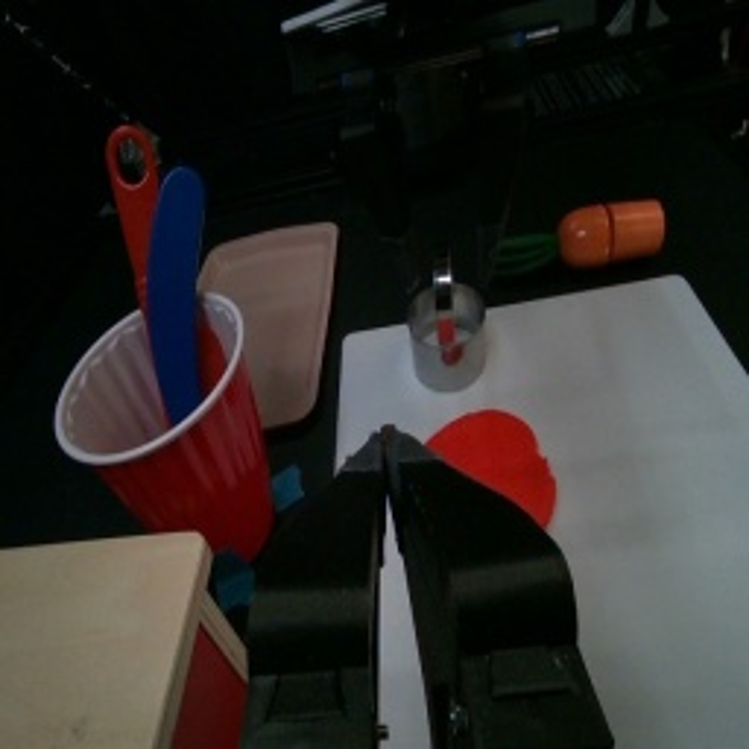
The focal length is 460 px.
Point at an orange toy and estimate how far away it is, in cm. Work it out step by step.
Pixel: (618, 229)
Edges: (561, 240), (665, 227)
Size in pixels = √((665 - 561)² + (240 - 227)²) = 105 px
True size ≈ 7.9 cm
Depth = focal length · true size / size in pixels = 460 · 7.9 / 105 = 34.6 cm
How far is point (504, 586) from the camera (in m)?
0.072
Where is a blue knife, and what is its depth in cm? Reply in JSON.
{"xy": [177, 279], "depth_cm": 25.5}
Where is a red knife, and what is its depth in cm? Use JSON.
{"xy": [130, 191], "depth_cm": 25.6}
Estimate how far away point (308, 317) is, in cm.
42.5
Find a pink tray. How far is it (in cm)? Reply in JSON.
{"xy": [279, 308], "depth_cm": 44.4}
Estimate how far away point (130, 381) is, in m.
0.271
